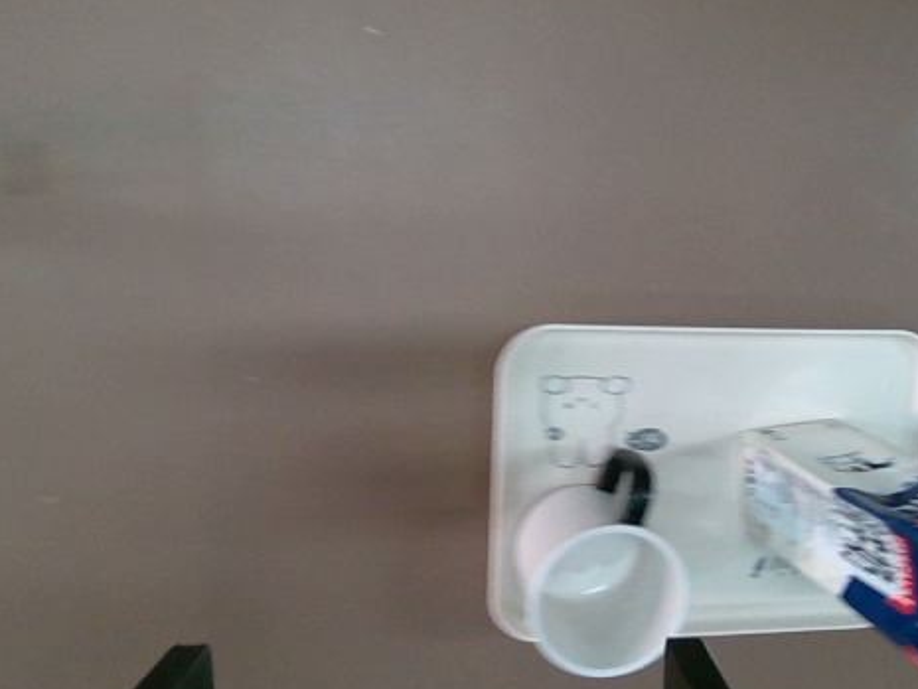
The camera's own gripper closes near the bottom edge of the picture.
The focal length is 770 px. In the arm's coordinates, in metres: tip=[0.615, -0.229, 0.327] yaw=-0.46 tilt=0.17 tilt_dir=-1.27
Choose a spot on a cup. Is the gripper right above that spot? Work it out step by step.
Cup: pixel (601, 579)
Going straight down, the gripper lands at: (415, 362)
Error right in the picture: about 0.121 m
Error up in the picture: about -0.158 m
Picture right, in the arm's axes = (cos(yaw), sin(yaw)) = (cos(-0.46), sin(-0.46)) = (0.896, -0.444)
Picture up, in the arm's axes = (-sin(yaw), cos(yaw)) = (0.444, 0.896)
Move = error right * picture right + error up * picture up = 0.121 * (0.896, -0.444) + (-0.158) * (0.444, 0.896) = (0.038, -0.195) m
Goal = tip + move = (0.615, -0.229) + (0.038, -0.195) = (0.653, -0.424) m
Length of the move = sqrt(0.038^2 + (-0.195)^2) = 0.199 m
Lined up (within 0.02 m)? 0.199 >= 0.02, so no
